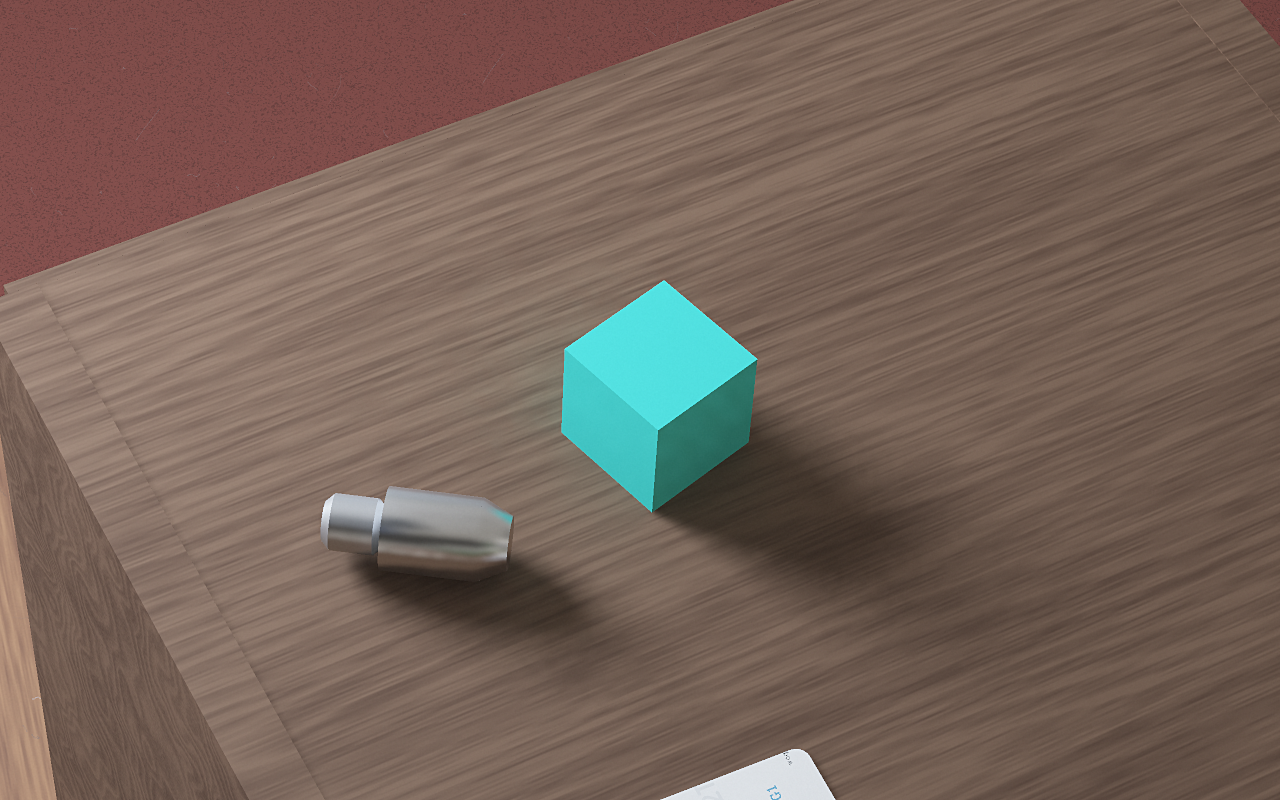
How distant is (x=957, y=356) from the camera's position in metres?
0.893

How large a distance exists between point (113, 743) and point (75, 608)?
0.042m

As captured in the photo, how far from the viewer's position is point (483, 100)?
7.121 feet

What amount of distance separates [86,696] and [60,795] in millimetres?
111

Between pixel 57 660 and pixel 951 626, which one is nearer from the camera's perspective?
pixel 951 626

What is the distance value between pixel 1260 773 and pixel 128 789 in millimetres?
296

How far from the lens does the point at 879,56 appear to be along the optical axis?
3.129 ft

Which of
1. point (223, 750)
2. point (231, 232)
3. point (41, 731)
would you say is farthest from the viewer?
point (41, 731)

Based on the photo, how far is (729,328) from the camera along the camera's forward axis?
2.938 feet

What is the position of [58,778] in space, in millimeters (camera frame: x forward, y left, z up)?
(1048, 165, -107)

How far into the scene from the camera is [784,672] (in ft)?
2.737

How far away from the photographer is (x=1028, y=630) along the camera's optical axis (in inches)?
33.24

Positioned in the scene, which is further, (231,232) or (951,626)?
(231,232)

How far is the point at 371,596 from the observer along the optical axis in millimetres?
842

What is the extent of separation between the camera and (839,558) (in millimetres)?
855

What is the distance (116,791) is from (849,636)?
0.744 feet

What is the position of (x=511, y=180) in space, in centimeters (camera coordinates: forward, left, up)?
(92.2, 3.2, 5.5)
